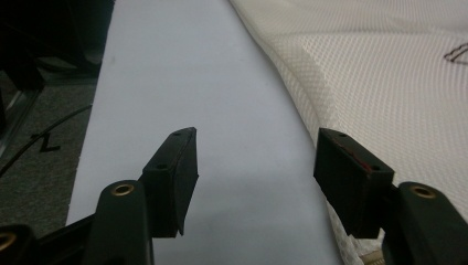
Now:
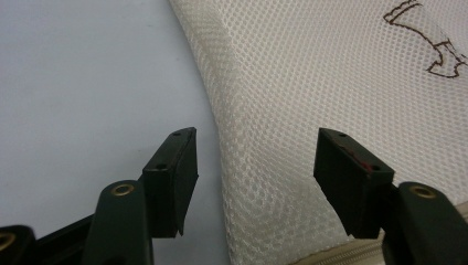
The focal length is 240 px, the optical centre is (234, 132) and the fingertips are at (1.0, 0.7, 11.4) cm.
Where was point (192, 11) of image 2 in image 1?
[282, 47]
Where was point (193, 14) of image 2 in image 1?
[283, 49]
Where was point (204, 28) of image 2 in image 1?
[295, 58]
